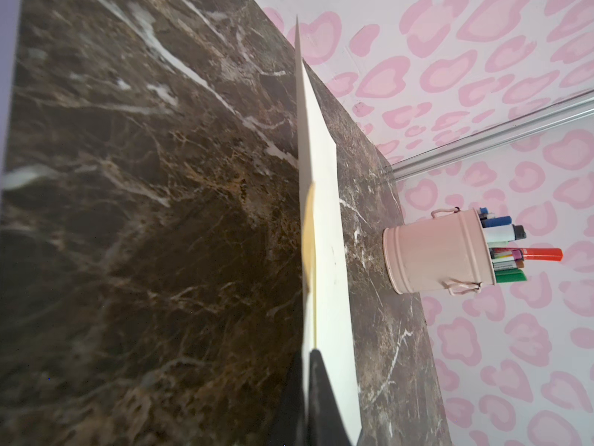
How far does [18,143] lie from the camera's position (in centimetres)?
7.1

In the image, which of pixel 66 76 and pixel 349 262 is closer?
pixel 66 76

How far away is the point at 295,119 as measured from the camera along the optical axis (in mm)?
210

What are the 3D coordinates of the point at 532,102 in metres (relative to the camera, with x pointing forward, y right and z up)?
(0.430, 0.426, 0.204)

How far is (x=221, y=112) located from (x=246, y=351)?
0.379ft

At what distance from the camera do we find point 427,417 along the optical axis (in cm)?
34.2

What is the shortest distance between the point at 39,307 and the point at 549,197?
684 mm

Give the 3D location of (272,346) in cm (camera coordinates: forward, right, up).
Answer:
(13.0, -1.3, -6.0)

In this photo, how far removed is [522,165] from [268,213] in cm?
59.3

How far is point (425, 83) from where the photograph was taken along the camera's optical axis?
357 millimetres

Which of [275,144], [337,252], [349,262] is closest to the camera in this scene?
[275,144]

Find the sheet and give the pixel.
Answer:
[326, 231]

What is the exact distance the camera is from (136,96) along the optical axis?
4.00 inches

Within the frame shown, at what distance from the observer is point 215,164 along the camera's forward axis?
0.13 metres

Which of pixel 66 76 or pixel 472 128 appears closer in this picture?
pixel 66 76

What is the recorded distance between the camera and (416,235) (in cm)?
32.4

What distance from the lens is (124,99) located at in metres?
0.10

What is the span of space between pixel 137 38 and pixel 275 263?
11.6 cm
